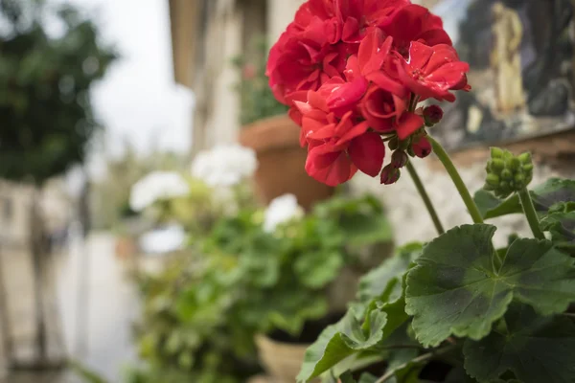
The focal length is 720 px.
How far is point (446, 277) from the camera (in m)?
0.35
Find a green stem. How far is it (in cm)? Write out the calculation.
Location: (456, 180)
Opposite edges: (430, 136), (481, 222)
Size in the image = √((481 - 430)² + (222 - 136)²) = 100 px
True size ≈ 5.1 cm
Distance = focal length × true size / size in the image = 720 × 5.1 / 100 = 36.7 cm
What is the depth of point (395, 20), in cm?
35.8
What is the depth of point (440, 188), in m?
0.56
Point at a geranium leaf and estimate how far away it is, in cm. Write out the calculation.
Location: (387, 272)
Opposite edges: (357, 299), (420, 243)
Size in the image = √((420 - 357)² + (299 - 243)²) = 84 px
True size ≈ 5.3 cm
Distance = focal length × true size / size in the image = 720 × 5.3 / 84 = 45.4 cm
